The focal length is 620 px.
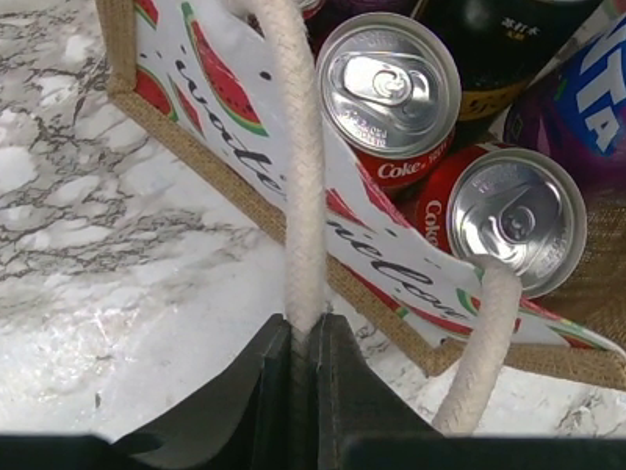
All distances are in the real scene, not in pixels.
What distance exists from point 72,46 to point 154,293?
131 millimetres

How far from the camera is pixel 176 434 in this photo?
7.6 cm

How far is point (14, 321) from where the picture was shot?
0.28 m

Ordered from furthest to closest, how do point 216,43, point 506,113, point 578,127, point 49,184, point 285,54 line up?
1. point 49,184
2. point 506,113
3. point 578,127
4. point 216,43
5. point 285,54

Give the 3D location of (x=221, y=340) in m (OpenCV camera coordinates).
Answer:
(-0.045, 0.052, 0.303)

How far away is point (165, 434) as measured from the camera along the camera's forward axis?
7.6 centimetres

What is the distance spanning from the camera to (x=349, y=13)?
23.5 cm

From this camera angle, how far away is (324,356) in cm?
11.0

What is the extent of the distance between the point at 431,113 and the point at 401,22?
0.03m

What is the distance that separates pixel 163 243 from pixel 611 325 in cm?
20.4

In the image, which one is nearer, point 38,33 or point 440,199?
point 440,199

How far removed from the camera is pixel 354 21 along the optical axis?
21.5 centimetres

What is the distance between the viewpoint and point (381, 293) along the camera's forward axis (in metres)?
0.28

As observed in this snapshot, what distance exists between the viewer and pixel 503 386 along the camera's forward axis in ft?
1.08

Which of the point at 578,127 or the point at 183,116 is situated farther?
the point at 183,116

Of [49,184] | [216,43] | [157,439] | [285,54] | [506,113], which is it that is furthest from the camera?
[49,184]

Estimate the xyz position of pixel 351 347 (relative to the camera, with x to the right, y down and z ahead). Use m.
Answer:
(0.007, 0.021, 0.116)

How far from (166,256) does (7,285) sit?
0.240 feet

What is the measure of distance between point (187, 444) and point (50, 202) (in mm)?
254

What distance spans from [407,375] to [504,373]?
5.6 cm

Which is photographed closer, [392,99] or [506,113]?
[392,99]

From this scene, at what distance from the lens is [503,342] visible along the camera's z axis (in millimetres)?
156

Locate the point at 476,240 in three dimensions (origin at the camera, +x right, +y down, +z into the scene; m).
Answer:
(0.057, 0.002, 0.212)
